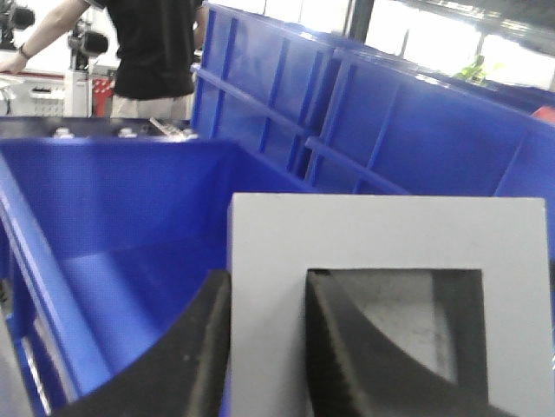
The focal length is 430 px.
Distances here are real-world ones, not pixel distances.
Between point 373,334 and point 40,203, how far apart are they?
525mm

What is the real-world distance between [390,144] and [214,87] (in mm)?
545

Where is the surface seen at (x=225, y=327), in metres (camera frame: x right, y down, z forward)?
(-0.011, 0.034, 0.104)

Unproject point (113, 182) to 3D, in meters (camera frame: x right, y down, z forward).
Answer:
(-0.205, -0.009, 0.566)

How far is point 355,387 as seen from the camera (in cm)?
6.5

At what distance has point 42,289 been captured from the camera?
291 millimetres

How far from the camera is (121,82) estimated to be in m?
1.411

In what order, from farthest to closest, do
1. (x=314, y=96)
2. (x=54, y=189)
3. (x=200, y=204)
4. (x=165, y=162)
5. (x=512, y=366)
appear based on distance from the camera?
(x=314, y=96) > (x=200, y=204) > (x=165, y=162) > (x=54, y=189) > (x=512, y=366)

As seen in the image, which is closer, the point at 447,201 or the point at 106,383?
the point at 106,383

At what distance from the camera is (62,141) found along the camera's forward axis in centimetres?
50.7

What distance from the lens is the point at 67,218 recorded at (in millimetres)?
548

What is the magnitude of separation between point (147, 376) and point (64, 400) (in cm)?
31.6

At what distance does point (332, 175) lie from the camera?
0.763 metres

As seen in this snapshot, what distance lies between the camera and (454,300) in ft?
0.411

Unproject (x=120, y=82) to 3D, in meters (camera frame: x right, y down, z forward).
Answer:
(-0.485, -0.348, 1.411)

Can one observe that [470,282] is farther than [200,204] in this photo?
No

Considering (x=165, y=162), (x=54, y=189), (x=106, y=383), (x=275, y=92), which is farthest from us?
(x=275, y=92)

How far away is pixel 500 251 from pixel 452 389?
0.069m

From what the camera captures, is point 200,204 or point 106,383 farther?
point 200,204

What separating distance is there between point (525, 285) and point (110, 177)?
52.2 cm

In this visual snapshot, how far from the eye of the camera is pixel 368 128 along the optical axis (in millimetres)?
700

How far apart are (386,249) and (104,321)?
46.0 centimetres

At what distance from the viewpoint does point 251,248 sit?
0.113m
